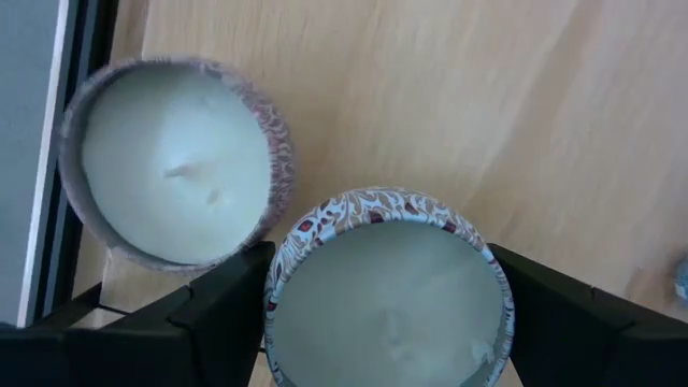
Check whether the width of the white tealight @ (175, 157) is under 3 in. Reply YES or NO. YES
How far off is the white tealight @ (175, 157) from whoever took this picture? 10.7 cm, roughly.
